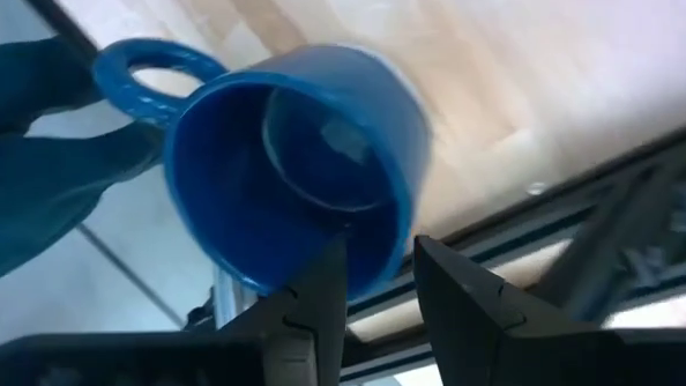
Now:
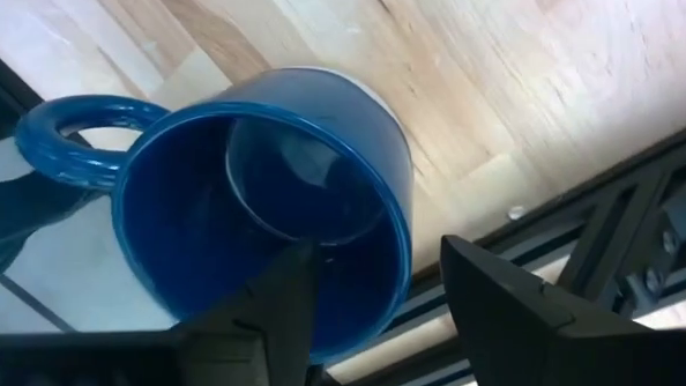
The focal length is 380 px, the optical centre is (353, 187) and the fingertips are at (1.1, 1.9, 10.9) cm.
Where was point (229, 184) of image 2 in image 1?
[265, 149]
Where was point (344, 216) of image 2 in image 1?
[364, 188]
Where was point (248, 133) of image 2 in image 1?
[284, 101]
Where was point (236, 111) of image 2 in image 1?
[269, 82]
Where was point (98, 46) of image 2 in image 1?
[160, 20]
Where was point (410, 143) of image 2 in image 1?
[431, 116]
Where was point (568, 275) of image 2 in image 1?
[567, 256]
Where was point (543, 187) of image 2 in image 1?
[564, 164]
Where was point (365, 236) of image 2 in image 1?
[379, 208]
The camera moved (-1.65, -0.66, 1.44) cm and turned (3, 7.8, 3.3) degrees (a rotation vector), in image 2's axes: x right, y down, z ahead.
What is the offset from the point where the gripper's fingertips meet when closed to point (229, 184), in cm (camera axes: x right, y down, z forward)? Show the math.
In image 1: (265, 149)
Lens distortion: small
Without the rotation = (265, 149) rotated by (-3, -7.8, -3.3) degrees = (207, 175)
Shift in x = 207 - 229 = -22 px
Pixels from centre = 207 - 353 = -146 px
Depth = (focal length · move right - pixels from centre · move ahead) / shift = (380 · (-1.65) - (-146) · 1.44) / (-22) = (-627 - (-210.24)) / (-22) = -416.76 / (-22) = 18.9 cm
Right of the camera = (x - centre x) · depth / focal length = (229 - 353) · 18.9 / 380 = -6.2 cm
Down from the camera = (y - centre y) · depth / focal length = (184 - 187) · 18.9 / 380 = -0.1 cm
From the fingertips = (right, down, depth) - fingertips = (-6.2, -0.1, 18.9) - (1.1, 1.9, 10.9) = (-7.3, -2.0, 8.0) cm
If I closed now, would that point be between the fingertips? no
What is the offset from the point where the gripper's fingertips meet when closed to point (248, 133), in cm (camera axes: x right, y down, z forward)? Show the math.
In image 1: (284, 101)
Lens distortion: small
Without the rotation = (284, 101) rotated by (-3, -7.8, -3.3) degrees = (225, 125)
Shift in x = 225 - 248 = -23 px
Pixels from centre = 225 - 353 = -128 px
Depth = (focal length · move right - pixels from centre · move ahead) / shift = (380 · (-1.65) - (-128) · 1.44) / (-23) = (-627 - (-184.32)) / (-23) = -442.68 / (-23) = 19.2 cm
Right of the camera = (x - centre x) · depth / focal length = (248 - 353) · 19.2 / 380 = -5.3 cm
Down from the camera = (y - centre y) · depth / focal length = (133 - 187) · 19.2 / 380 = -2.7 cm
From the fingertips = (right, down, depth) - fingertips = (-5.3, -2.7, 19.2) - (1.1, 1.9, 10.9) = (-6.4, -4.6, 8.3) cm
If I closed now, would that point be between the fingertips? no
